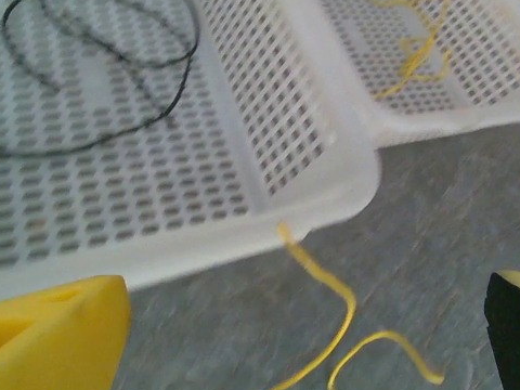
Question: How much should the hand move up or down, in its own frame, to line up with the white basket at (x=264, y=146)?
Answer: down by 7.1 cm

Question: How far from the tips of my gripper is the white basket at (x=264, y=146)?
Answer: 22.5 cm

